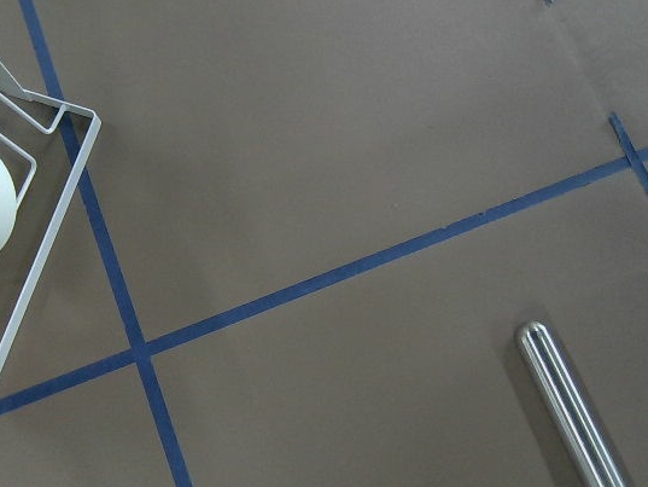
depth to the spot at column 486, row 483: 0.383m.
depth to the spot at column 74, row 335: 0.377m.
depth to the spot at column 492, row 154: 0.437m.
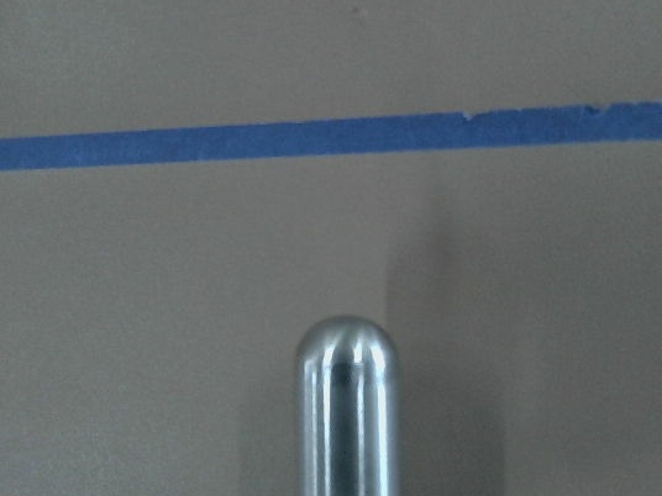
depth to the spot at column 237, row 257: 0.168m.
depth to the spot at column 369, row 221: 0.162m.
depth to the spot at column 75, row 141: 0.171m.
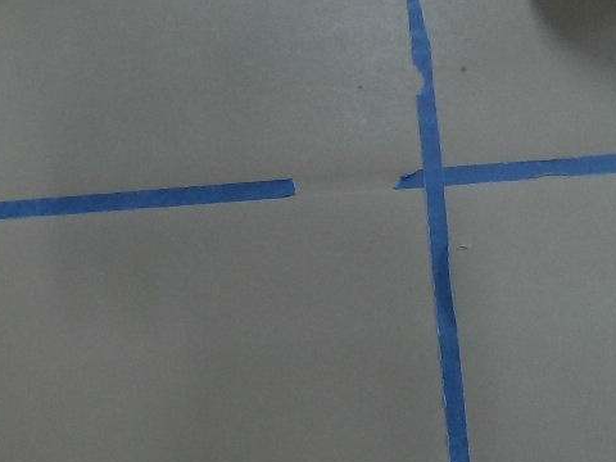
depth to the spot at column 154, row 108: 0.320m.
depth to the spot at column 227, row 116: 0.318m.
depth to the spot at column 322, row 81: 0.319m.
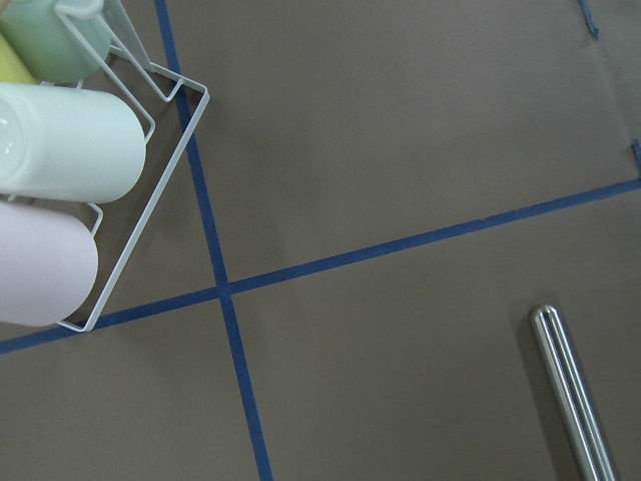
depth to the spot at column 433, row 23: 0.445m.
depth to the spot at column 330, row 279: 0.397m.
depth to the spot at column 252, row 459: 0.369m.
